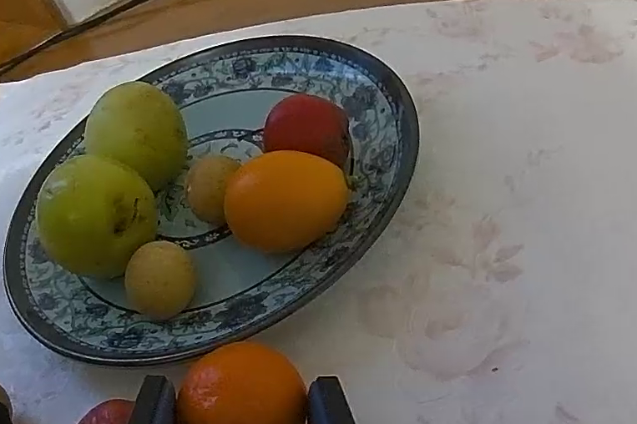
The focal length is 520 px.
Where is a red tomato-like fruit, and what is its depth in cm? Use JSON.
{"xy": [300, 123], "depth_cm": 16.7}
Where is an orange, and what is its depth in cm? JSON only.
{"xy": [240, 398], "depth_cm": 11.4}
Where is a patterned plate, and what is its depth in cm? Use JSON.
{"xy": [226, 89], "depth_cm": 24.4}
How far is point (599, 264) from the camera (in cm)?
12.7
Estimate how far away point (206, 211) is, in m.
0.18
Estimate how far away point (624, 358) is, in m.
0.11
